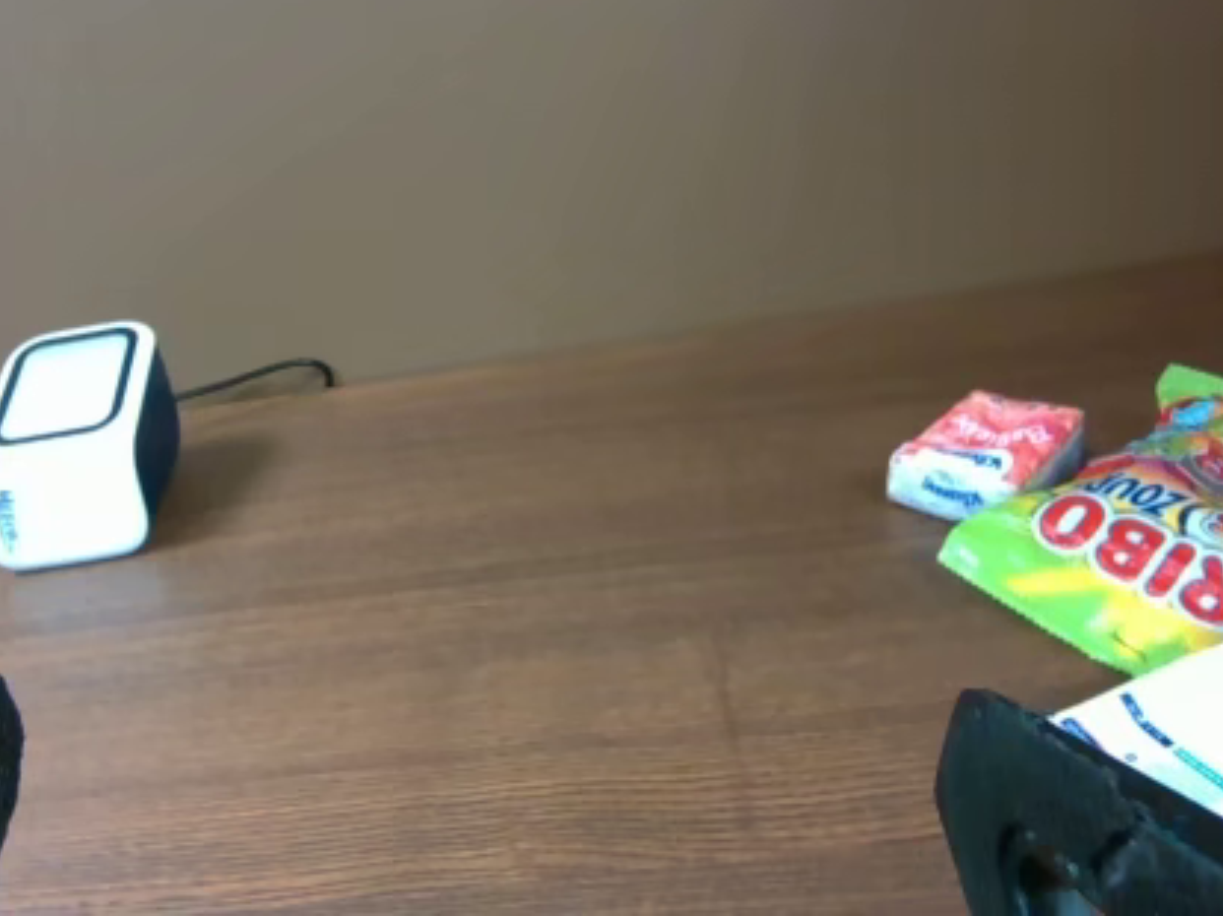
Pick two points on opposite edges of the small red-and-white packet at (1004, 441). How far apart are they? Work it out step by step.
True span: about 8.6 cm
Endpoints: (888, 485), (1079, 413)
Apparent span = sqrt((1079 - 888)^2 + (485 - 413)^2) = 204 px
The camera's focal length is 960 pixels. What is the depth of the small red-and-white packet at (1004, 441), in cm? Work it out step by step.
Distance = focal length * true span / apparent span = 960 * 8.6 / 204 = 40.5 cm
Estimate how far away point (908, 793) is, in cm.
29.6
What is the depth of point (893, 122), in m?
0.58
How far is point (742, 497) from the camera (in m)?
0.45
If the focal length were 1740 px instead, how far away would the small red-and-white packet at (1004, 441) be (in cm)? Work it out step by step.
Distance = focal length * true span / apparent span = 1740 * 8.6 / 204 = 73.4 cm
